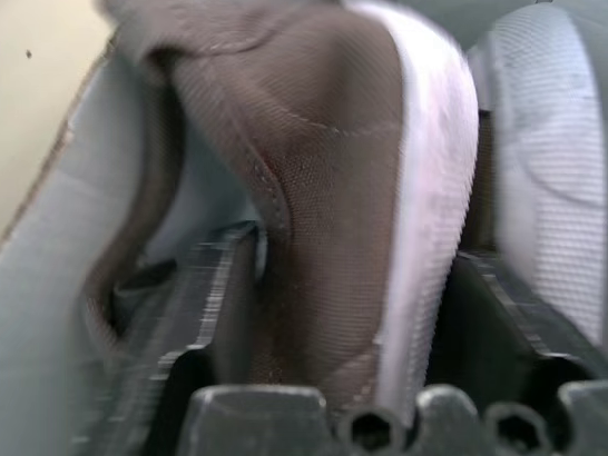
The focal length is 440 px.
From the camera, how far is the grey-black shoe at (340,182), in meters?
0.083 m

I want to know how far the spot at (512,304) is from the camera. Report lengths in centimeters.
6.6 cm

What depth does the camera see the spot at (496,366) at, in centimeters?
6.5 cm

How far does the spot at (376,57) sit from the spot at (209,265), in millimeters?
49 mm

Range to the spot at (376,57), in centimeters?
8.1 cm

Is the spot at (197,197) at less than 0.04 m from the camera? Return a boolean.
false

